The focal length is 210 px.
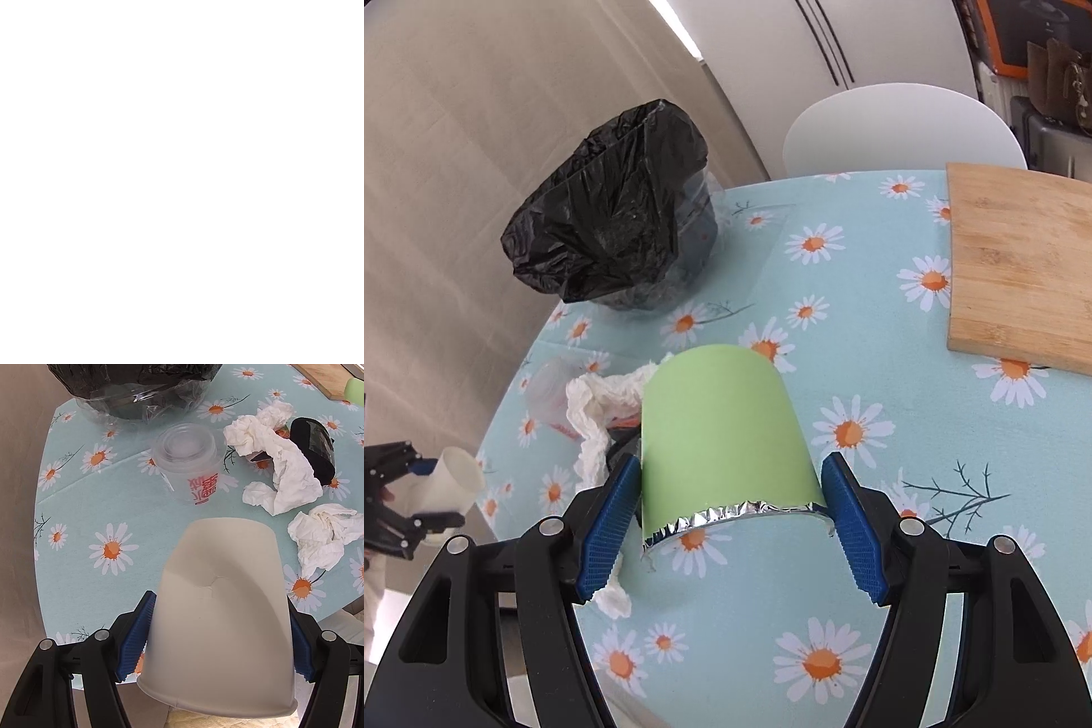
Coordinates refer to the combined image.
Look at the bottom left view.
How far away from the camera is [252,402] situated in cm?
27.3

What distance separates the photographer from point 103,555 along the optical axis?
0.244 metres

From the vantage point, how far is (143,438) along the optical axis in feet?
0.921

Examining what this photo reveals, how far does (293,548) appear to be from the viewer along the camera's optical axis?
0.684 ft

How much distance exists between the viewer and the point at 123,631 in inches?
3.22

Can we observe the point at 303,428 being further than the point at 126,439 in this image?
No

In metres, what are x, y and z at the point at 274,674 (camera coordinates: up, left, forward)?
(-0.054, -0.036, 0.067)

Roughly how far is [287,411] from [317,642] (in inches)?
10.62

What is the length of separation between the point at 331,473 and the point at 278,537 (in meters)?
0.106

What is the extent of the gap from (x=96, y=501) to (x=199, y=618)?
236 mm

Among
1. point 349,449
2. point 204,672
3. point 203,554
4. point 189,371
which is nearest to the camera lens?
point 204,672

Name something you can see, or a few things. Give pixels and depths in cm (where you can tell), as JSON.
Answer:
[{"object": "white paper cup", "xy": [222, 619], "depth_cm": 8.4}, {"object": "black roll", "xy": [316, 448], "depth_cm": 17.7}, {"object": "clear plastic cup", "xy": [188, 458]}, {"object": "daisy tablecloth", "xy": [80, 511], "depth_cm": 26.6}]

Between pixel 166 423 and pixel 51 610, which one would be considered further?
pixel 166 423

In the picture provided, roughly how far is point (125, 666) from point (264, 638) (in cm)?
5.9

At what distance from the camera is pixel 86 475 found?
11.08 inches

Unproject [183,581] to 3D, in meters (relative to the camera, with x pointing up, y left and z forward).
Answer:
(-0.018, 0.000, 0.105)

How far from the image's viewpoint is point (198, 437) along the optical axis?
0.603 feet

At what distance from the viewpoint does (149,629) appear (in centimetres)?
9.9
